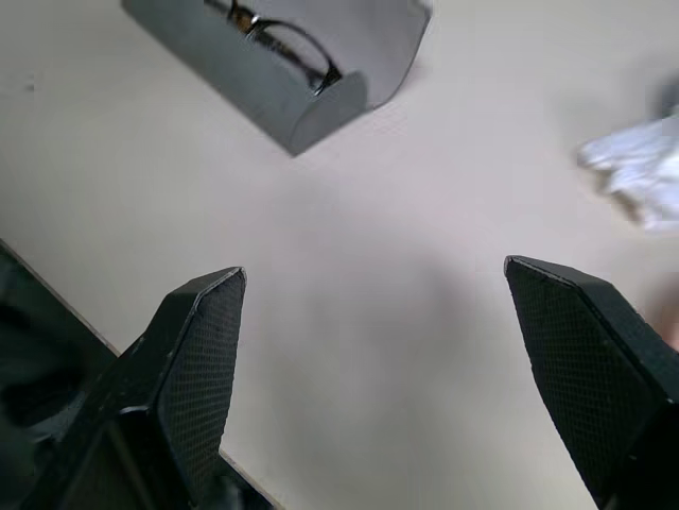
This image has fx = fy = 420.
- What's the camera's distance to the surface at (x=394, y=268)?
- About 18.7 cm.
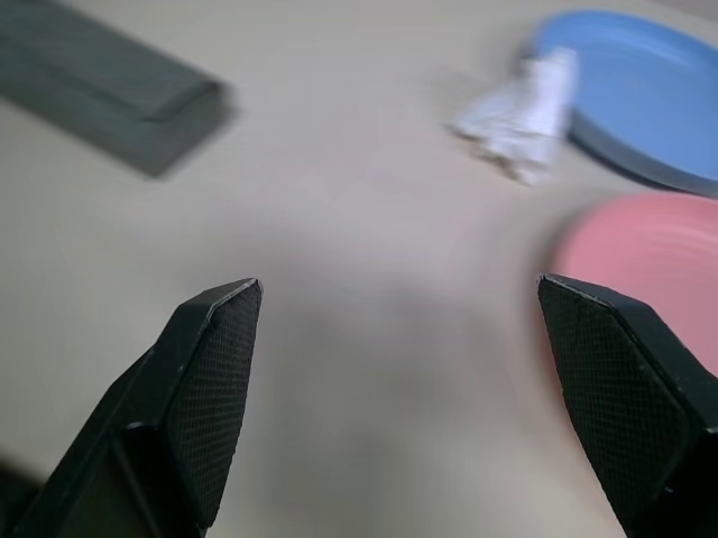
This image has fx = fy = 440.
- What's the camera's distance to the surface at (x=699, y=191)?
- About 27.1 cm.
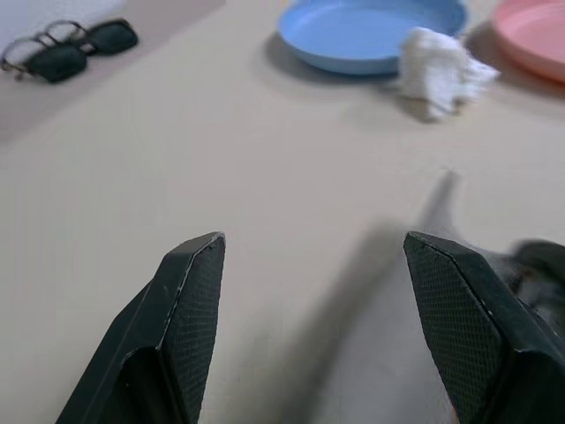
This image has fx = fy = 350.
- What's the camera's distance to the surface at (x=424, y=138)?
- About 26.1 cm.
